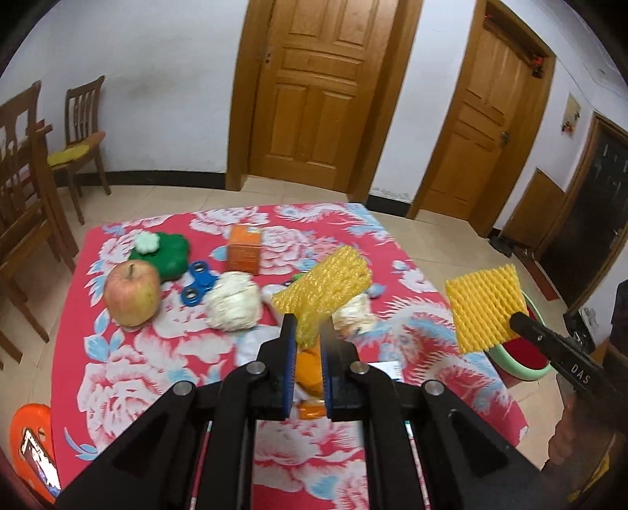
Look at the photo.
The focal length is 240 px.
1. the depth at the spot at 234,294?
The spot at 234,294 sits about 23 cm away.
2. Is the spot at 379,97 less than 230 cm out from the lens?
yes
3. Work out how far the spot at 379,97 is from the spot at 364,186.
roughly 63 cm
